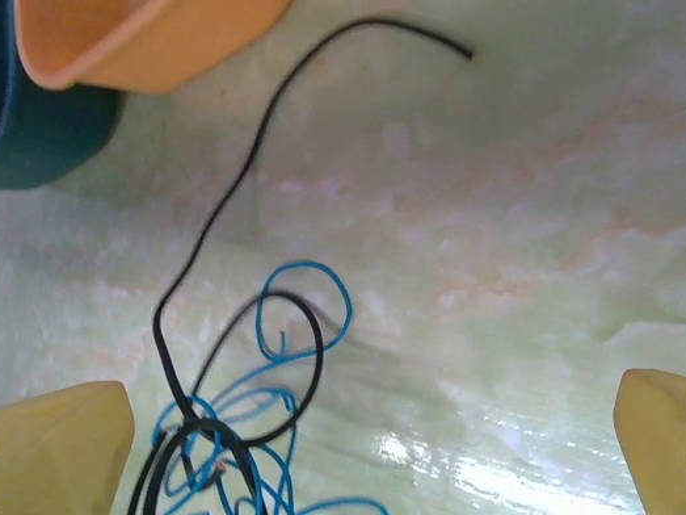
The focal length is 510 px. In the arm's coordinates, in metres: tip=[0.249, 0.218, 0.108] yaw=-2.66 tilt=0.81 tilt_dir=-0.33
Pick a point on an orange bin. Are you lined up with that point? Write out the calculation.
Orange bin: at (150, 3)
Spot straight below the gripper: (540, 335)
Error right in the image: about -0.117 m
Error up in the image: about 0.126 m
Image right, in the arm's axes = (cos(yaw), sin(yaw)) = (cos(-2.66), sin(-2.66)) = (-0.886, -0.463)
Image up, in the arm's axes = (-sin(yaw), cos(yaw)) = (0.463, -0.886)
Move = error right * image right + error up * image up = -0.117 * (-0.886, -0.463) + 0.126 * (0.463, -0.886) = (0.162, -0.057) m
Target = tip + move = (0.249, 0.218) + (0.162, -0.057) = (0.411, 0.161) m
Distance to move = sqrt(0.162^2 + (-0.057)^2) = 0.172 m
Lined up (within 0.02 m)? 0.172 >= 0.02, so no
